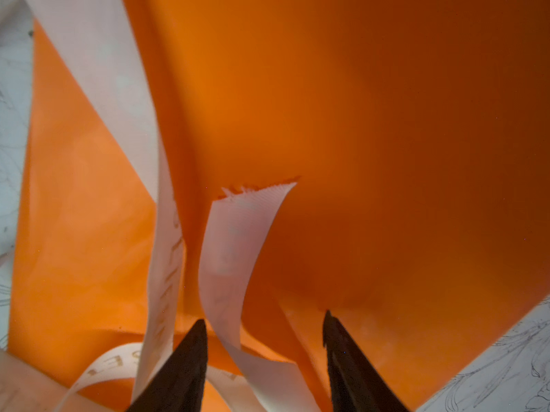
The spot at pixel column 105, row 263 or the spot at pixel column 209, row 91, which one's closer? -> the spot at pixel column 209, row 91
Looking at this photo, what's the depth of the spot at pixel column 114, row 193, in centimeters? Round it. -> 8 cm
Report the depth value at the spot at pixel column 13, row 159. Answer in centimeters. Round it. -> 9 cm
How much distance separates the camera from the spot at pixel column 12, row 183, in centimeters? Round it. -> 9 cm
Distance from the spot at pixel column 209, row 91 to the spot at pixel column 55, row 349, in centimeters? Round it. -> 13 cm
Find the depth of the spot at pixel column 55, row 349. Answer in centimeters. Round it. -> 10 cm
